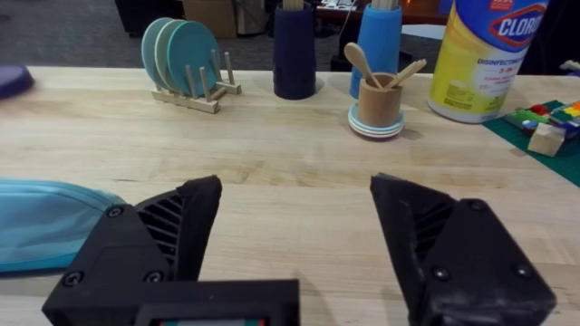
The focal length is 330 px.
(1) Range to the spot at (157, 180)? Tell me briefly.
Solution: 0.411 metres, roughly.
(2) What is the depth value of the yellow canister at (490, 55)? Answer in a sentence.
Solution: Its depth is about 0.431 metres.
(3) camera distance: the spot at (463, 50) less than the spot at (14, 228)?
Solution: No
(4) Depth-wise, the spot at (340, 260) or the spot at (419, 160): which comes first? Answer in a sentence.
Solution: The closer one is the spot at (340, 260).
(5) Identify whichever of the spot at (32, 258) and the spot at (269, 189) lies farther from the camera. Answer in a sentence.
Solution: It's the spot at (269, 189).
